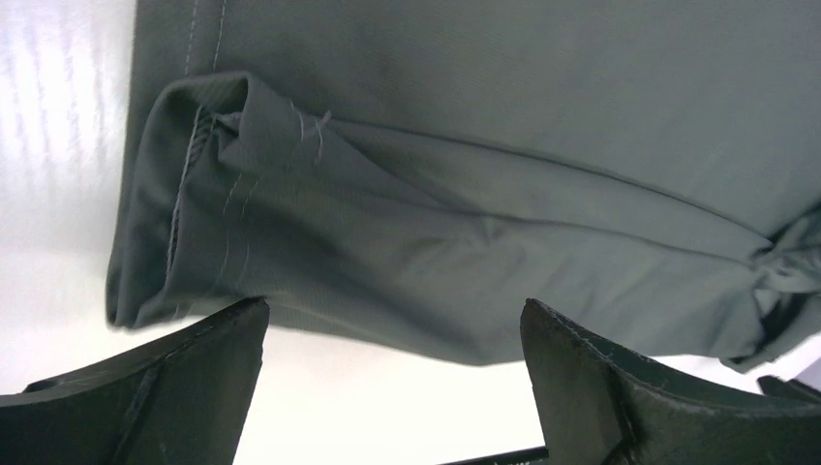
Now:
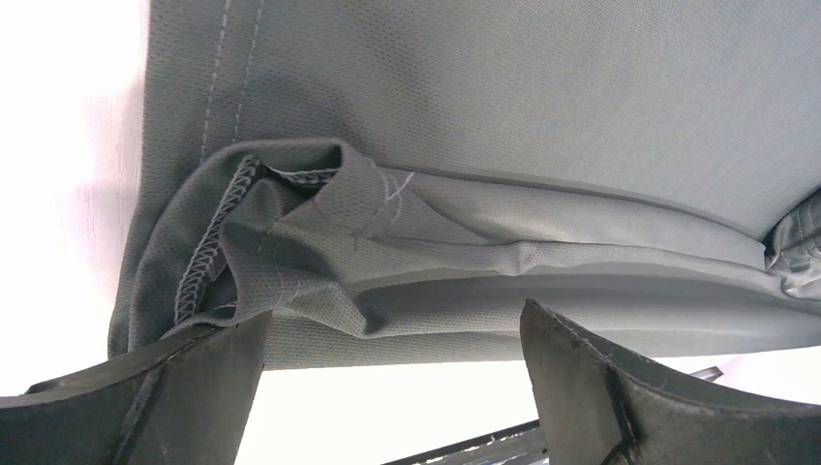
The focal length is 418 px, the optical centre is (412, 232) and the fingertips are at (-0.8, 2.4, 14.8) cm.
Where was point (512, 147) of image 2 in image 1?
[475, 113]
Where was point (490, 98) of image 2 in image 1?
[452, 65]
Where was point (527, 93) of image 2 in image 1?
[487, 62]
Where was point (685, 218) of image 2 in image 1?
[673, 203]
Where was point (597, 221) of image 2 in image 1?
[573, 195]
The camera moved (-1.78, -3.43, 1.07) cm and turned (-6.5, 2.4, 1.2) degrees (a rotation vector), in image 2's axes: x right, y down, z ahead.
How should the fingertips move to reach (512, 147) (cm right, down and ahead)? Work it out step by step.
In image 1: (475, 113)
Lens distortion: small
With the camera's turn undone = (475, 113) rotated by (6.5, -2.4, -1.2) degrees = (456, 59)
Parallax in y = 59 − 147 = -88 px
Pixels from centre = 59 − 232 = -173 px
Depth = (focal length × move down − pixels from centre × move ahead) ÷ parallax = (418 × (-3.43) − (-173) × 1.07) ÷ (-88) = (-1433.74 − (-185.11)) ÷ (-88) = -1248.63 ÷ (-88) = 14.2 cm
Right of the camera = (x − centre x) × depth ÷ focal length = (512 − 412) × 14.2 ÷ 418 = 3.4 cm
Down from the camera = (y − centre y) × depth ÷ focal length = (147 − 232) × 14.2 ÷ 418 = -2.9 cm
From the fingertips = (right, down, depth) − fingertips = (3.4, -2.9, 14.2) − (-0.8, 2.4, 14.8) = (4.2, -5.3, -0.6) cm
Between the fingers? no
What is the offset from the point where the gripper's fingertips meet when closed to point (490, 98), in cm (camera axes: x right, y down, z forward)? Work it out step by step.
In image 1: (452, 65)
Lens distortion: small
With the camera's turn undone = (452, 65) rotated by (6.5, -2.4, -1.2) degrees = (432, 7)
Parallax in y = 7 − 98 = -91 px
Pixels from centre = 7 − 232 = -225 px
Depth = (focal length × move down − pixels from centre × move ahead) ÷ parallax = (418 × (-3.43) − (-225) × 1.07) ÷ (-91) = (-1433.74 − (-240.75)) ÷ (-91) = -1192.99 ÷ (-91) = 13.1 cm
Right of the camera = (x − centre x) × depth ÷ focal length = (490 − 412) × 13.1 ÷ 418 = 2.4 cm
Down from the camera = (y − centre y) × depth ÷ focal length = (98 − 232) × 13.1 ÷ 418 = -4.2 cm
From the fingertips = (right, down, depth) − fingertips = (2.4, -4.2, 13.1) − (-0.8, 2.4, 14.8) = (3.2, -6.6, -1.7) cm
Between the fingers? no
